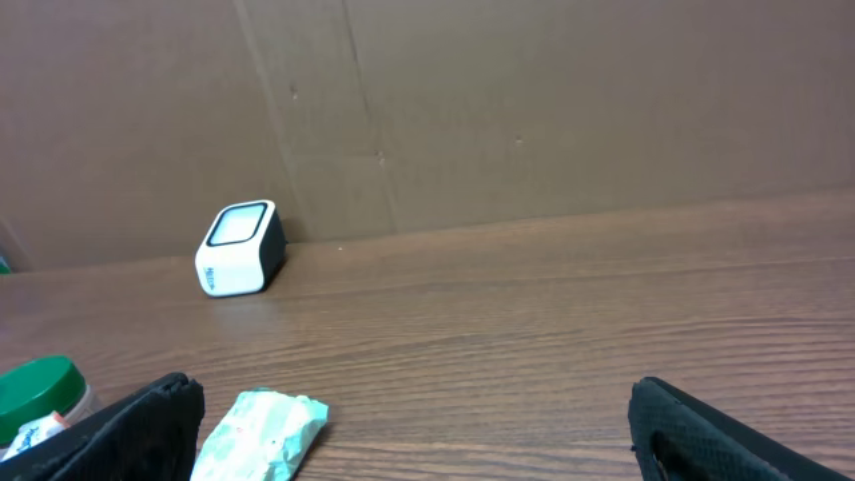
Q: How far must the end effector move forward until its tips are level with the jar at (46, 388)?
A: 15.9 cm.
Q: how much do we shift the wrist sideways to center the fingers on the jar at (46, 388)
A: Left: 26.9 cm.
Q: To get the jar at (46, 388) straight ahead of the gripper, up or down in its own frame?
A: Down.
